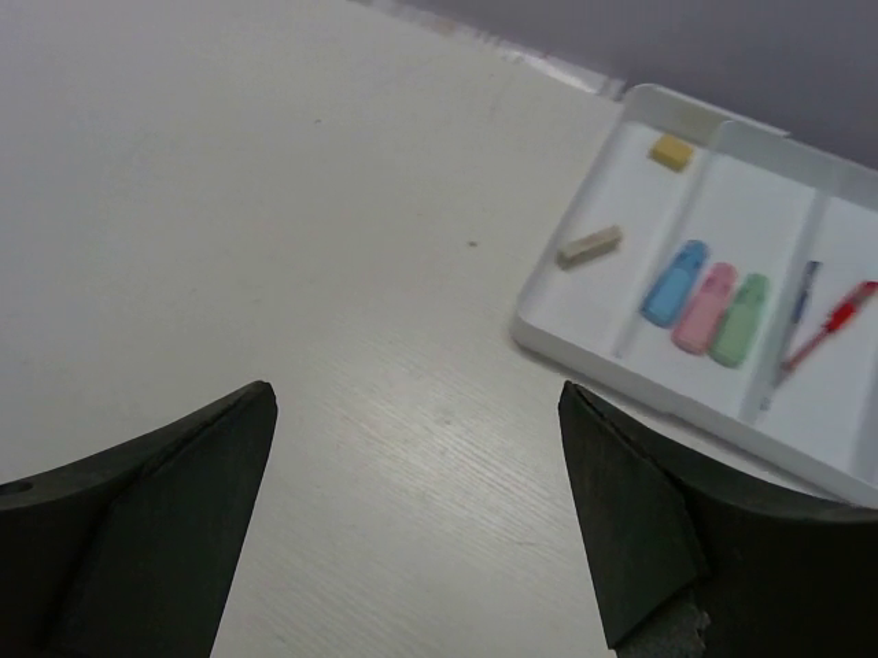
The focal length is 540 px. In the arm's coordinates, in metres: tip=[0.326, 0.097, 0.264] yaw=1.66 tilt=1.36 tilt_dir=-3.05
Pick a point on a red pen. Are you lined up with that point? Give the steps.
Red pen: at (848, 307)
Where the gripper would land, going straight down: (434, 524)
Offset right in the image ~ 0.324 m
Offset up in the image ~ 0.161 m
Image right, in the arm's axes = (cos(yaw), sin(yaw)) = (cos(1.66), sin(1.66)) = (-0.089, 0.996)
Image up, in the arm's axes = (-sin(yaw), cos(yaw)) = (-0.996, -0.089)
Move = offset right * image right + offset up * image up = 0.324 * (-0.089, 0.996) + 0.161 * (-0.996, -0.089) = (-0.189, 0.308) m
Target = tip + move = (0.326, 0.097) + (-0.189, 0.308) = (0.137, 0.405) m
Length of the move = sqrt((-0.189)**2 + 0.308**2) = 0.361 m
Lined up (within 0.02 m)? 0.361 >= 0.02, so no
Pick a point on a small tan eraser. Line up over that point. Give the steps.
Small tan eraser: at (672, 151)
Where the gripper would land, going straight down: (434, 524)
Offset right in the image ~ 0.212 m
Offset up in the image ~ 0.319 m
Image right, in the arm's axes = (cos(yaw), sin(yaw)) = (cos(1.66), sin(1.66)) = (-0.089, 0.996)
Image up, in the arm's axes = (-sin(yaw), cos(yaw)) = (-0.996, -0.089)
Move = offset right * image right + offset up * image up = 0.212 * (-0.089, 0.996) + 0.319 * (-0.996, -0.089) = (-0.337, 0.183) m
Target = tip + move = (0.326, 0.097) + (-0.337, 0.183) = (-0.011, 0.280) m
Length of the move = sqrt((-0.337)**2 + 0.183**2) = 0.383 m
Lined up to begin with (within 0.02 m)? 0.383 >= 0.02, so no
